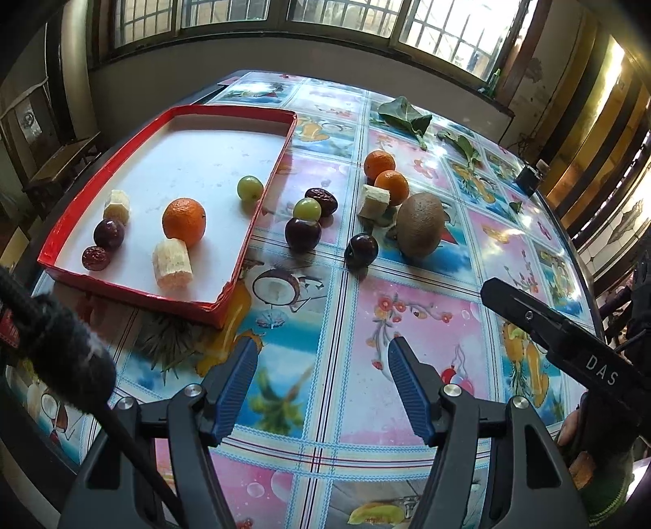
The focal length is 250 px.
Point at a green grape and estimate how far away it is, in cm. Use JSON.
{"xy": [306, 210], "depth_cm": 19.4}
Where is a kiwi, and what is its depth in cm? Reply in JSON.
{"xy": [421, 215], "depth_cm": 18.8}
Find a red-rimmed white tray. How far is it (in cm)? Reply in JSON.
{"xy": [195, 151], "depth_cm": 24.2}
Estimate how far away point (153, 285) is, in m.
0.149
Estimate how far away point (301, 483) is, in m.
0.102
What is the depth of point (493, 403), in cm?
6.7
